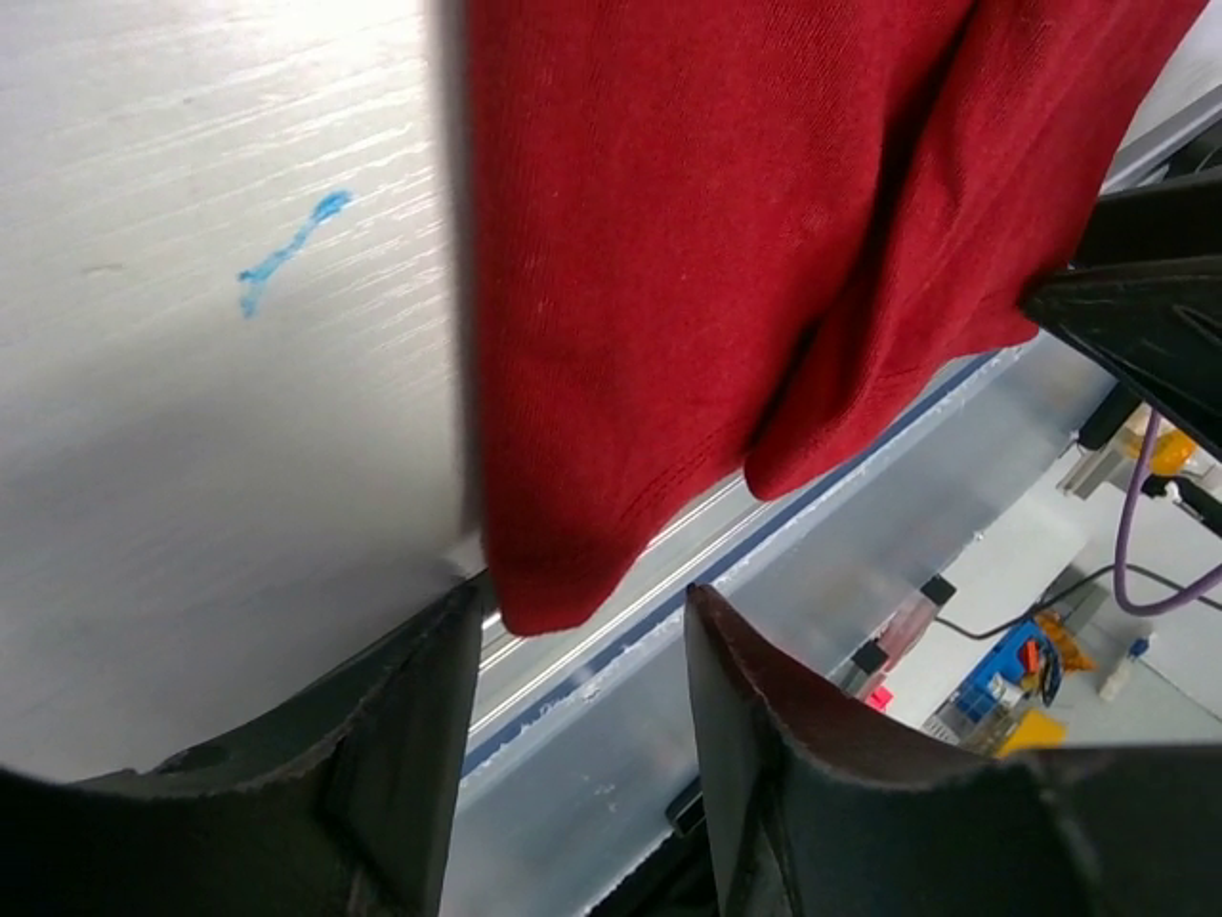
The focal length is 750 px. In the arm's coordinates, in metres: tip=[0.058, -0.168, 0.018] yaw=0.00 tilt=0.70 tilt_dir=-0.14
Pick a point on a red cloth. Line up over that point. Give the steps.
Red cloth: at (757, 209)
Going straight down, the gripper lands at: (582, 587)
Offset right in the picture ≈ 0.044 m
Offset up in the picture ≈ 0.063 m
Picture right, in the arm's axes = (cos(yaw), sin(yaw)) = (cos(0.00), sin(0.00)) = (1.000, 0.000)
Picture up, in the arm's axes = (-sin(yaw), cos(yaw)) = (0.000, 1.000)
Move = offset right · picture right + offset up · picture up = 0.044 · (1.000, 0.000) + 0.063 · (0.000, 1.000) = (0.044, 0.063) m
Target = tip + move = (0.058, -0.168) + (0.044, 0.063) = (0.102, -0.105) m
Distance to move = √(0.044² + 0.063²) = 0.077 m
Lined up before moving (within 0.02 m)? 0.077 ≥ 0.02, so no
